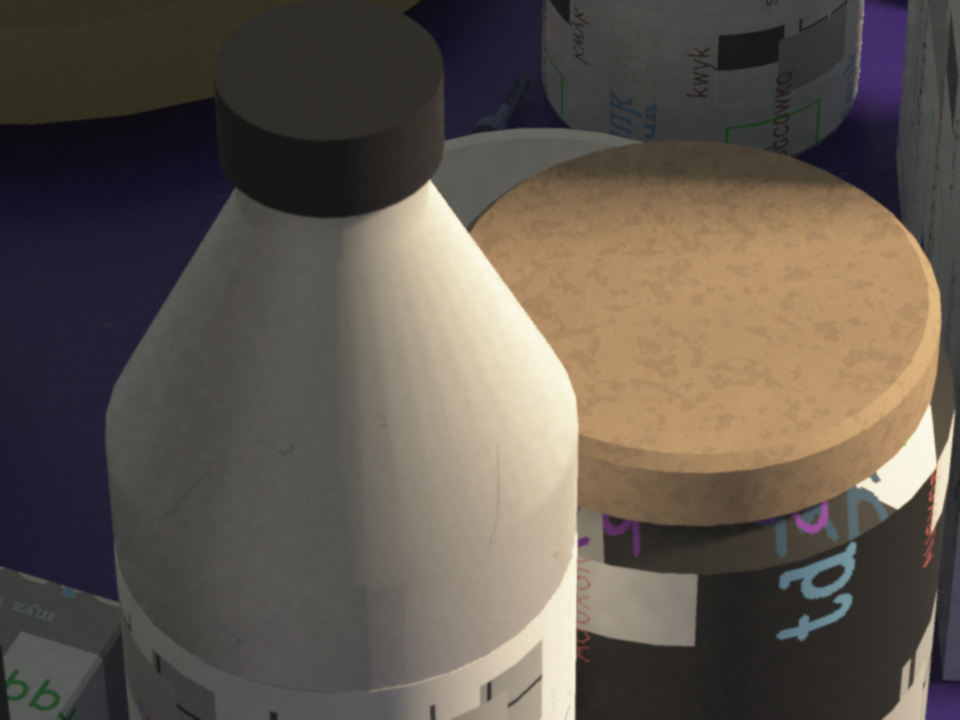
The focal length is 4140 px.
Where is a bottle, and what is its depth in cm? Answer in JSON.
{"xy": [342, 419], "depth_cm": 55.1}
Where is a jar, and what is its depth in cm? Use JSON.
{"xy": [739, 430], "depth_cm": 62.3}
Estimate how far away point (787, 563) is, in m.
0.630
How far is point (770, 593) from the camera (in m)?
0.633
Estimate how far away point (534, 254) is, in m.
0.653
